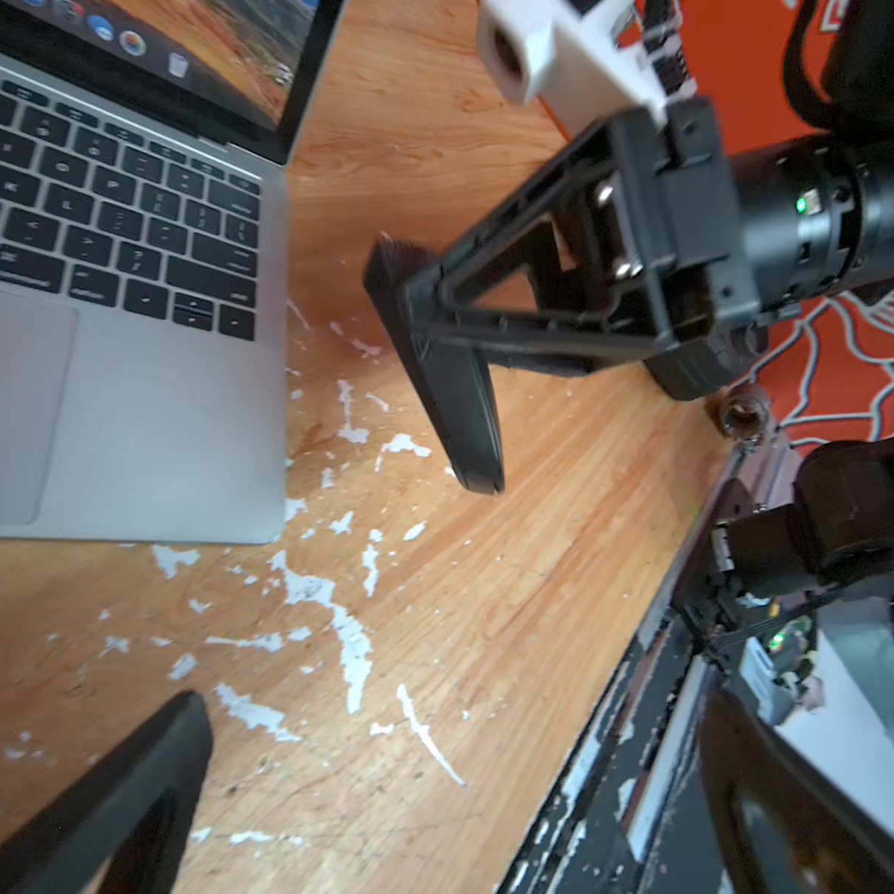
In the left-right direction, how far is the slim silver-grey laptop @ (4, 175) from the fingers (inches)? My estimate is 7.3 inches left.
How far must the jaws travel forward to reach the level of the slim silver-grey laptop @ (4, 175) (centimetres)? Roughly 16.9 centimetres.
